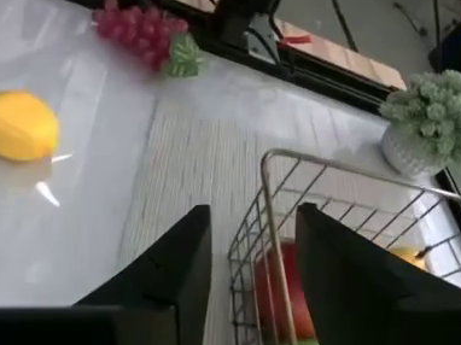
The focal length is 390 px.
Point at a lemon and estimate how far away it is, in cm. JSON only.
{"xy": [13, 118], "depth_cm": 30.1}
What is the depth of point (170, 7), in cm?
53.9
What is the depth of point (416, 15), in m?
3.837
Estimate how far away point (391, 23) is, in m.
3.490
